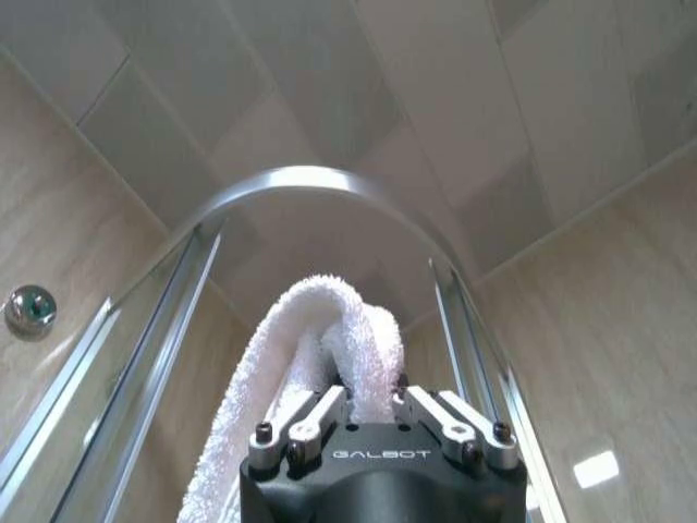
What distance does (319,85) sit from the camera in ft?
3.506

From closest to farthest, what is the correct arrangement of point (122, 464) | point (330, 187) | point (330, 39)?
1. point (122, 464)
2. point (330, 187)
3. point (330, 39)

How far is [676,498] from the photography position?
2.412 feet

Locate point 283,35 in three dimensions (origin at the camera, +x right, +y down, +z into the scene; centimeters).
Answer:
(-19.4, -49.8, 100.7)

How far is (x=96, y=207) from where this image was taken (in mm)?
1096

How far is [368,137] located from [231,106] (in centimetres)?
43.6

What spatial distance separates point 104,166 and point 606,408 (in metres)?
1.593

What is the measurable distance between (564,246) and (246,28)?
1.157 m

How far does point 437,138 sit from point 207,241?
735 mm

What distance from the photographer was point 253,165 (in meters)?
1.182

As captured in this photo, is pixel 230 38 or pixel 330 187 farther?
pixel 230 38

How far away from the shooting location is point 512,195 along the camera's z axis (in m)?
1.217

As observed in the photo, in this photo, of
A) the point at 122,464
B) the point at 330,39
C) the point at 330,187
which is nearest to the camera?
the point at 122,464

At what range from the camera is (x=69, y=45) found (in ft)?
3.359

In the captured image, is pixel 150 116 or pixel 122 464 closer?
pixel 122 464

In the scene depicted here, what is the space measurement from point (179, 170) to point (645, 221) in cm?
149.9

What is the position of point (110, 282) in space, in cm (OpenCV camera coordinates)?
(-71.9, 3.3, 104.8)

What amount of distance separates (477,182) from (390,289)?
1.442 ft

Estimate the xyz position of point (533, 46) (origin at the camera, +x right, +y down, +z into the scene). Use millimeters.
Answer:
(518, -474, 1002)

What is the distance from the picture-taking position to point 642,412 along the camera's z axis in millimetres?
846

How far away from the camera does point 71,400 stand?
2.668 feet

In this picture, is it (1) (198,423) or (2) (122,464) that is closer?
(2) (122,464)

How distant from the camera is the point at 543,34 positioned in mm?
985
